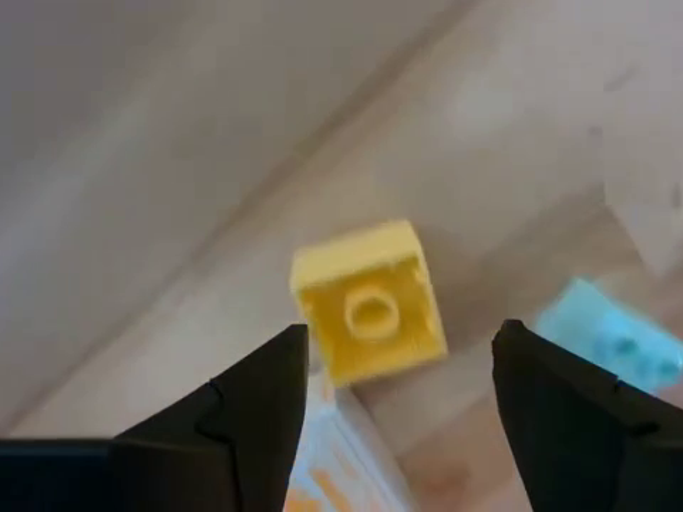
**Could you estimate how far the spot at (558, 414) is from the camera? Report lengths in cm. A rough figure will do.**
The spot at (558, 414) sits about 7 centimetres away.

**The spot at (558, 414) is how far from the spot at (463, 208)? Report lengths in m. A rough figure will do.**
My estimate is 0.06 metres.

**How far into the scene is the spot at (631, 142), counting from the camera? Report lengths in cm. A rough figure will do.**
Maybe 12 centimetres.

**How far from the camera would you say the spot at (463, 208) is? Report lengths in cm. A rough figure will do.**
Approximately 12 centimetres.

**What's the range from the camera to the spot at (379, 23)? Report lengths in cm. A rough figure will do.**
Roughly 11 centimetres from the viewpoint.

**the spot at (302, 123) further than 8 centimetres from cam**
yes

